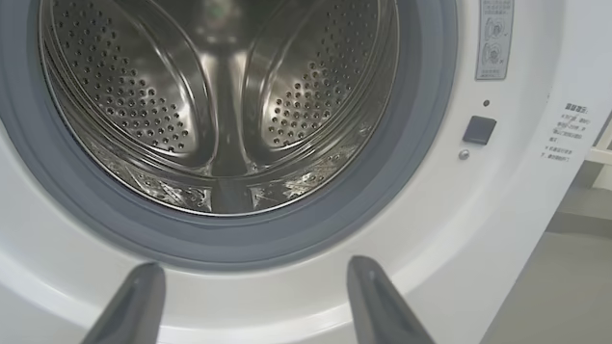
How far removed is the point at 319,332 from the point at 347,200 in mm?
133

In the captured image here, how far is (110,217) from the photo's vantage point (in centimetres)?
37.3

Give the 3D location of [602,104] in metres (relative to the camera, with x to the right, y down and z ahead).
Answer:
(0.230, -0.051, 0.390)

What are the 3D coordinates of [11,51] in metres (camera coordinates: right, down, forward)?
(-0.196, -0.080, 0.308)

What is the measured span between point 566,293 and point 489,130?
3.111 ft

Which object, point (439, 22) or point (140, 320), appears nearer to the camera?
point (140, 320)

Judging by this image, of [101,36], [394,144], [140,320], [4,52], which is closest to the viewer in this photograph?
[140,320]

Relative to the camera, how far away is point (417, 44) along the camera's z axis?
0.36m

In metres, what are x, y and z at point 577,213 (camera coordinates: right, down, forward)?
(0.830, 0.132, 1.501)

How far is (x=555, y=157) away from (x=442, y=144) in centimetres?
9.2

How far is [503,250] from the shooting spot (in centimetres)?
43.5

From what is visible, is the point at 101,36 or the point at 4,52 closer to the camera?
the point at 4,52

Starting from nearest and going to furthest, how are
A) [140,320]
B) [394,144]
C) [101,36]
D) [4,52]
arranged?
[140,320] → [4,52] → [394,144] → [101,36]

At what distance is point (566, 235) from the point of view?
147.9 cm

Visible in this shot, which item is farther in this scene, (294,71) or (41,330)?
(294,71)

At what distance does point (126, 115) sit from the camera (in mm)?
683

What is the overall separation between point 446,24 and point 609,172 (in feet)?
5.61

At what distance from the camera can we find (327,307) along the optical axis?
1.465 feet

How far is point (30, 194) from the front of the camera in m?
0.35

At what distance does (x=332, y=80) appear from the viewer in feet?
2.37

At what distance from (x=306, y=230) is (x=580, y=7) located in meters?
0.26

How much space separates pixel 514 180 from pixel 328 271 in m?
0.17

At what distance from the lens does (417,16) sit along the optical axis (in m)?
0.35
